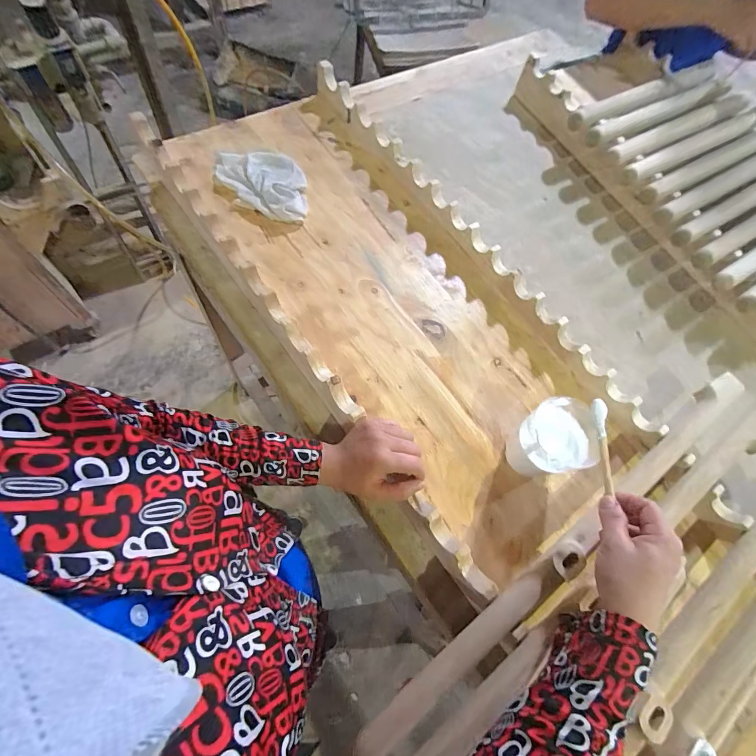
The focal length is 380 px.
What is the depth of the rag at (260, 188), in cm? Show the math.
Opposite edges: (214, 183), (307, 183)
Actual size ≈ 14.7 cm
Apparent size = 307 - 214 = 93 px
Distance from the camera = focal length · actual size / apparent size = 380 · 14.7 / 93 = 60.1 cm
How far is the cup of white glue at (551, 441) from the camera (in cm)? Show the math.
Opposite edges: (505, 445), (597, 445)
Actual size ≈ 11.8 cm
Apparent size = 597 - 505 = 92 px
Distance from the camera = focal length · actual size / apparent size = 380 · 11.8 / 92 = 48.7 cm
